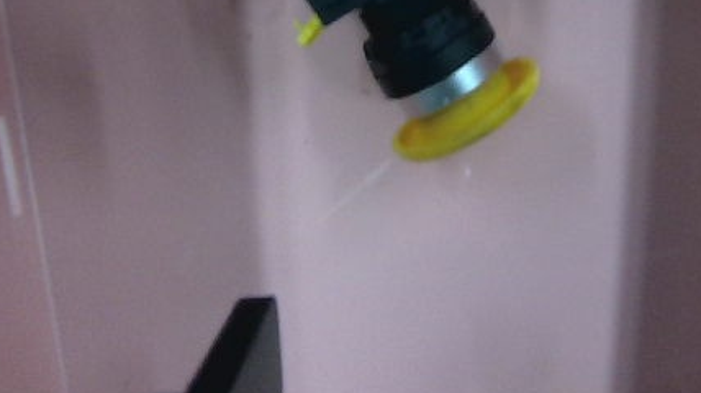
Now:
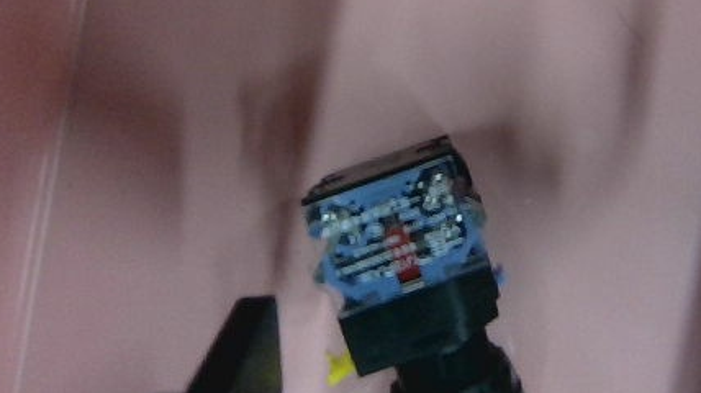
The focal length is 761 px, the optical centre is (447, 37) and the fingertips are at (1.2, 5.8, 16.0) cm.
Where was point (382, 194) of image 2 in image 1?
out of view
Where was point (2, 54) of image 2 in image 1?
out of view
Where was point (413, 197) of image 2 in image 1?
out of view
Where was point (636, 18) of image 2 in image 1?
out of view
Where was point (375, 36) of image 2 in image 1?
out of view
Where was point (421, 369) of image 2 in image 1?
[384, 12]
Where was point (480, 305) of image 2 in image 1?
out of view
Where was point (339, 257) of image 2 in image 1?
out of view
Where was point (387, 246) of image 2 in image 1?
out of view
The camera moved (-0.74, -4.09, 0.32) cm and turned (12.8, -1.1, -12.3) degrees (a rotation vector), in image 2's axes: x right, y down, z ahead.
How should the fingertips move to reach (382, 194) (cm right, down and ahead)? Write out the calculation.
Same point in image 1: out of view, so can't triangulate
Depth ≈ 15.4 cm
Right of the camera = (x − centre x) × depth ÷ focal length = (382 − 447) × 15.4 ÷ 761 = -1.3 cm
Down from the camera = (y − centre y) × depth ÷ focal length = (194 − 37) × 15.4 ÷ 761 = 3.2 cm
From the fingertips = (right, down, depth) − fingertips = (-1.3, 3.2, 15.4) − (1.2, 5.8, 16.0) = (-2.5, -2.6, -0.6) cm
Between the fingers? no
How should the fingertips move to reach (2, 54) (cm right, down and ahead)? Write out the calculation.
Same point in image 1: out of view, so can't triangulate
Depth ≈ 15.7 cm
Right of the camera = (x − centre x) × depth ÷ focal length = (2 − 447) × 15.7 ÷ 761 = -9.2 cm
Down from the camera = (y − centre y) × depth ÷ focal length = (54 − 37) × 15.7 ÷ 761 = 0.4 cm
From the fingertips = (right, down, depth) − fingertips = (-9.2, 0.4, 15.7) − (1.2, 5.8, 16.0) = (-10.4, -5.4, -0.3) cm
Between the fingers? no
